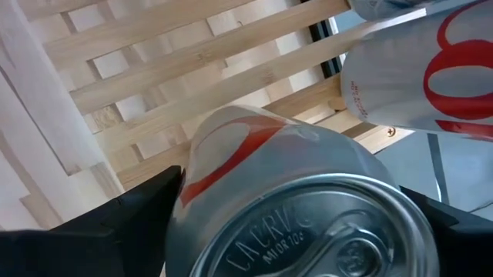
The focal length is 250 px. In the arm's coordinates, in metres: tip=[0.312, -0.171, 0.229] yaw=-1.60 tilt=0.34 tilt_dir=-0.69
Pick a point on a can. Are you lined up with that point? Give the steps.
Can: pixel (293, 177)
Going straight down, the gripper lands at: (269, 178)
Gap right in the picture ≈ -0.008 m (measured in the arm's xy plane; from this camera angle, the point appears right of the landing spot)
Gap up in the picture ≈ 0.013 m
Picture right, in the arm's axes = (cos(yaw), sin(yaw)) = (cos(-1.60), sin(-1.60)) = (-0.029, -1.000)
Picture up, in the arm's axes = (-sin(yaw), cos(yaw)) = (1.000, -0.029)
Move = gap right * picture right + gap up * picture up = -0.008 * (-0.029, -1.000) + 0.013 * (1.000, -0.029) = (0.013, 0.008) m
Goal = tip + move = (0.312, -0.171) + (0.013, 0.008) = (0.325, -0.163) m
Length of the move = sqrt(0.013^2 + 0.008^2) = 0.015 m
Lined up (within 0.02 m)? 0.015 < 0.02, so yes
